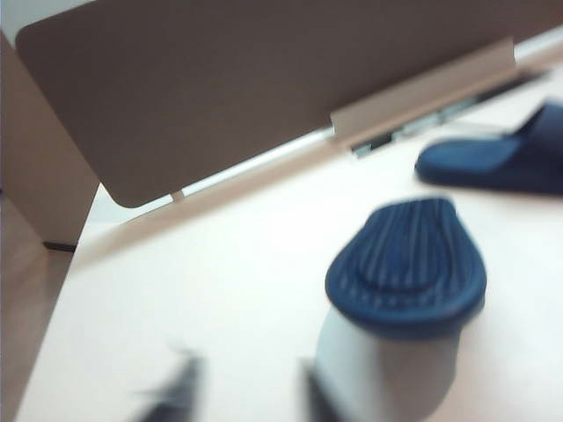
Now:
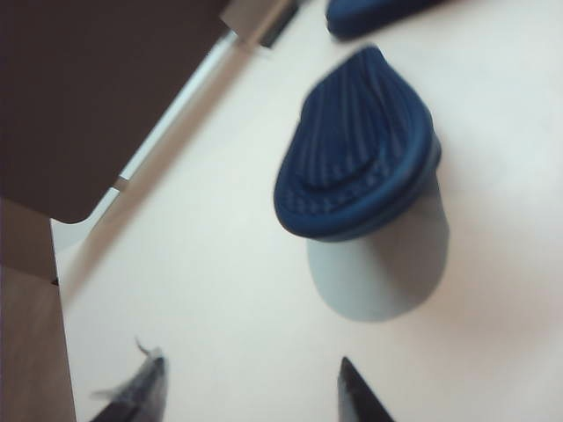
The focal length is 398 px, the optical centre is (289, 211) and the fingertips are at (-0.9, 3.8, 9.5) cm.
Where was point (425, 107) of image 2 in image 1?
[485, 267]
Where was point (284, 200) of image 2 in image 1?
[338, 279]
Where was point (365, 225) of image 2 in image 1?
[402, 332]
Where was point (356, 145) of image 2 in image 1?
[418, 267]
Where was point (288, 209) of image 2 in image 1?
[340, 287]
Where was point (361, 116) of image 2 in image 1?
[428, 248]
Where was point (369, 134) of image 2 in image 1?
[431, 264]
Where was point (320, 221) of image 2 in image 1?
[365, 310]
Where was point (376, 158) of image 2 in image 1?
[433, 286]
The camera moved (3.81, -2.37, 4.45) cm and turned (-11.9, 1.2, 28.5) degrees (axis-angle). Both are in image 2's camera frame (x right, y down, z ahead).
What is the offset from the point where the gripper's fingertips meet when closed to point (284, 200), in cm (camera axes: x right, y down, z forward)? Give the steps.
In image 1: (338, 279)
Lens distortion: small
With the camera's turn undone = (338, 279) rotated by (11.9, -1.2, -28.5) degrees = (336, 170)
Shift in x = 336 - 284 = 52 px
Pixels from centre = 336 - 289 = 47 px
Depth = (focal length * move right - pixels from centre * move ahead) / shift = (398 * 3.81 - 47 * 4.45) / 52 = (1516.38 - 209.15) / 52 = 1307.23 / 52 = 25.1 cm
Right of the camera = (x - centre x) * depth / focal length = (284 - 289) * 25.1 / 398 = -0.3 cm
Down from the camera = (y - centre y) * depth / focal length = (200 - 211) * 25.1 / 398 = -0.7 cm
From the fingertips = (right, down, depth) - fingertips = (-0.3, -0.7, 25.1) - (-0.9, 3.8, 9.5) = (0.6, -4.5, 15.6) cm
Is that point where the fingertips would close? no
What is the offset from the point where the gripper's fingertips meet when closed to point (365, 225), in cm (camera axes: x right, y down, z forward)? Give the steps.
In image 1: (402, 332)
Lens distortion: small
With the camera's turn undone = (402, 332) rotated by (11.9, -1.2, -28.5) degrees = (413, 185)
Shift in x = 413 - 365 = 48 px
Pixels from centre = 413 - 289 = 124 px
Depth = (focal length * move right - pixels from centre * move ahead) / shift = (398 * 3.81 - 124 * 4.45) / 48 = (1516.38 - 551.8) / 48 = 964.58 / 48 = 20.1 cm
Right of the camera = (x - centre x) * depth / focal length = (365 - 289) * 20.1 / 398 = 3.8 cm
Down from the camera = (y - centre y) * depth / focal length = (225 - 211) * 20.1 / 398 = 0.7 cm
From the fingertips = (right, down, depth) - fingertips = (3.8, 0.7, 20.1) - (-0.9, 3.8, 9.5) = (4.7, -3.1, 10.6) cm
Is that point where the fingertips would close? no
